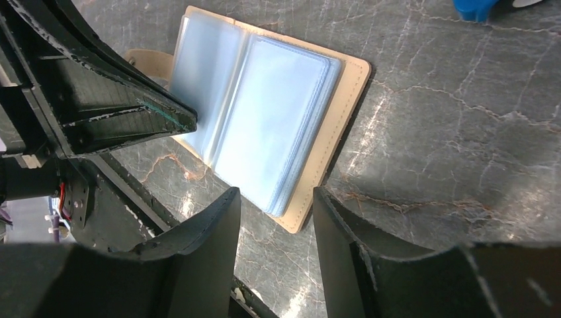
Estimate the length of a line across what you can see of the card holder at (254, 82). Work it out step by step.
Real span ≈ 9.7 cm
Opposite edges: (217, 175), (264, 36)
Span in pixels = √((264 - 217)² + (175 - 36)²) = 147 px
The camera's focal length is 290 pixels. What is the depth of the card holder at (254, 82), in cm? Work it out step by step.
Distance = focal length · real span / span in pixels = 290 · 9.7 / 147 = 19.1 cm
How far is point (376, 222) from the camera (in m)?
0.146
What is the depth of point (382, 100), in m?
0.140
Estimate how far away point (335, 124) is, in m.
0.150
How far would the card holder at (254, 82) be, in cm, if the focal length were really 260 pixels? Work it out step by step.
Distance = focal length · real span / span in pixels = 260 · 9.7 / 147 = 17.2 cm
